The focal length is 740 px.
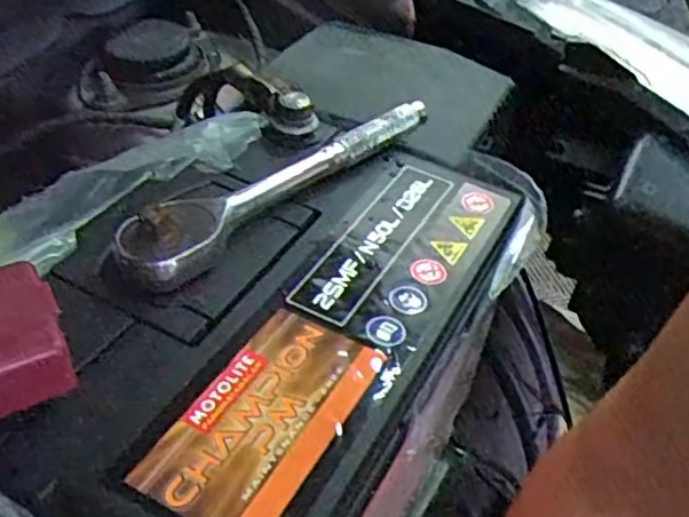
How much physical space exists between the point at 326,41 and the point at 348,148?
0.18 metres

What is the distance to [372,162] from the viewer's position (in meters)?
0.39

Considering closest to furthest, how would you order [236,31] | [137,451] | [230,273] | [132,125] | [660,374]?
[137,451] → [660,374] → [230,273] → [132,125] → [236,31]

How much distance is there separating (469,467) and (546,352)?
106 millimetres

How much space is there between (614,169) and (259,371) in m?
0.31

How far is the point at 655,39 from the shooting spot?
0.54 metres

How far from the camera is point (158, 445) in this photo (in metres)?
0.25

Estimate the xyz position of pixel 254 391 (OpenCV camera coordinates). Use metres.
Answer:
(-0.033, 0.049, 0.274)

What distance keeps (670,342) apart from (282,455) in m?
0.15

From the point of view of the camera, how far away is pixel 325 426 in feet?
0.87

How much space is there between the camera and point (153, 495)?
23.9cm

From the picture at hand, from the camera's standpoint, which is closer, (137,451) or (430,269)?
(137,451)

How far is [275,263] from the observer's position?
32.9cm

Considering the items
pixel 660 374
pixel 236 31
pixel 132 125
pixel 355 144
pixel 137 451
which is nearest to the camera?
pixel 137 451

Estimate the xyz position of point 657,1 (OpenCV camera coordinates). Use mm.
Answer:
(1030, -845, 2430)

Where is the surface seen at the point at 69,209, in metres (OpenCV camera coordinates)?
(-0.130, -0.023, 0.349)

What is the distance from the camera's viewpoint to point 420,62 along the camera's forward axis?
1.690 feet

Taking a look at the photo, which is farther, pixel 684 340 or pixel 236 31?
pixel 236 31

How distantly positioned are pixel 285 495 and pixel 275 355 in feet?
0.20

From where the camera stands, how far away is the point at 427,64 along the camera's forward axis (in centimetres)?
51.0

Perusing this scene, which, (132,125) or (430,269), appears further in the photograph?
(132,125)

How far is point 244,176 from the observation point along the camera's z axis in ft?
1.22

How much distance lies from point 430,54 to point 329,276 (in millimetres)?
265
